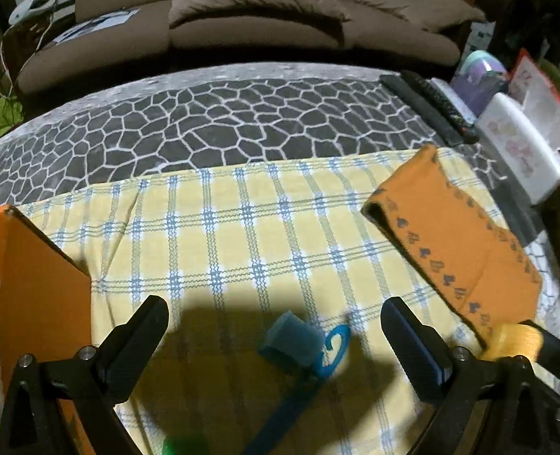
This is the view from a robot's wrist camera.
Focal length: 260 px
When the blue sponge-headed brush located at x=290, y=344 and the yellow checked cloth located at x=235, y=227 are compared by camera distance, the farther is the yellow checked cloth.
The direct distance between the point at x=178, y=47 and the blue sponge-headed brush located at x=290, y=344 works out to 32.0 inches.
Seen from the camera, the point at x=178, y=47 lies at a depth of 23.0 inches.
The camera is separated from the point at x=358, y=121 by 11.0 inches.
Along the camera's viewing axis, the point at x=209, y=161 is 8.7 inches out.
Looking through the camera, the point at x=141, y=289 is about 6.1 inches away.
